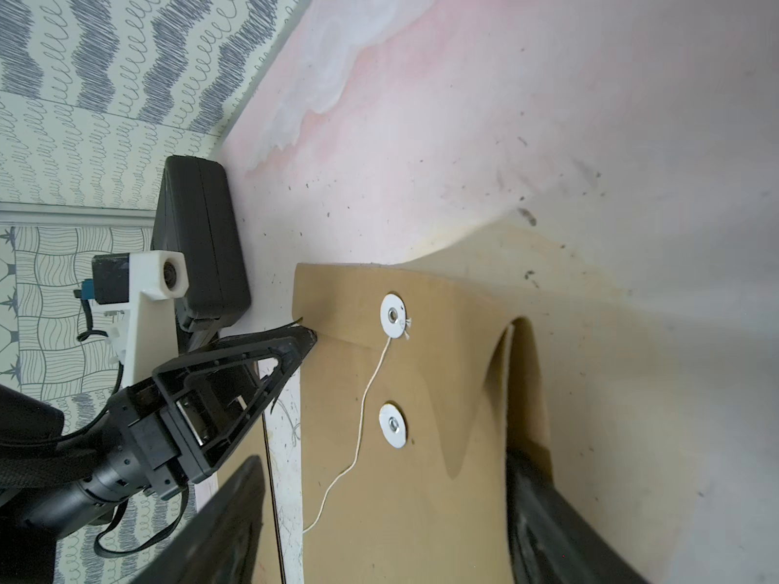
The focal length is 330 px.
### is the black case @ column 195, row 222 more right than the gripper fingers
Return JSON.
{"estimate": false}

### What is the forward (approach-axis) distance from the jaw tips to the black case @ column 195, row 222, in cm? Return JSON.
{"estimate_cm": 28.6}

